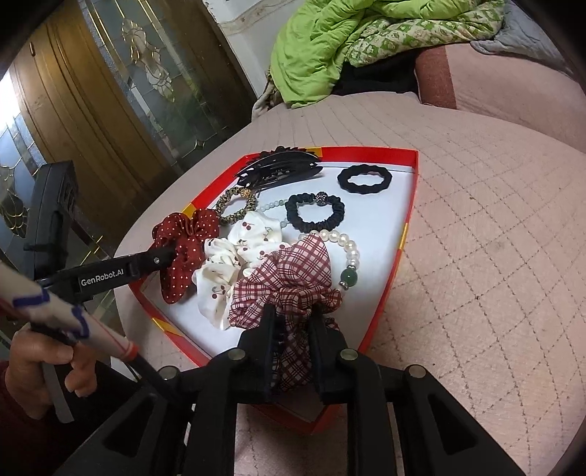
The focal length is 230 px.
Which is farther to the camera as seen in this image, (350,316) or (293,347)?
(350,316)

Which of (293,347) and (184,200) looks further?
(184,200)

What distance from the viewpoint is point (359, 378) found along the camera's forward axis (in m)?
0.062

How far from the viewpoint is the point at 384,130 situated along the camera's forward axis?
1.028 ft

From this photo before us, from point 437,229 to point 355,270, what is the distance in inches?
3.24

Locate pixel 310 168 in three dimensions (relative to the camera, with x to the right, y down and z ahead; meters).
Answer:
(0.026, -0.099, 0.252)

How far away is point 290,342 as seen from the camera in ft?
0.348

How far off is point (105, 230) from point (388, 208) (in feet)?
3.260

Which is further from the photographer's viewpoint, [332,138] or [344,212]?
[332,138]

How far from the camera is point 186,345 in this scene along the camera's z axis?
5.69 inches

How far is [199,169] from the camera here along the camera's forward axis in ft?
1.755

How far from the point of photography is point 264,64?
869 millimetres

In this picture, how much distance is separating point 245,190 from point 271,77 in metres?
0.641

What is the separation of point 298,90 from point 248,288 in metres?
0.632

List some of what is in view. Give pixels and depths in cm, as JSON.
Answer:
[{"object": "checked scrunchie", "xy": [289, 278], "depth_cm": 12.3}, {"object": "red tray", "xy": [409, 205], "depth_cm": 16.8}, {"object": "cherry-print scrunchie", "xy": [234, 256], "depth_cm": 16.3}]

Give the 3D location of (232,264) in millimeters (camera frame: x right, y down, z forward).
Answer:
(-41, 9, 161)

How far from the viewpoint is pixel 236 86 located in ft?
2.951

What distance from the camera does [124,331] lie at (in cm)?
23.6
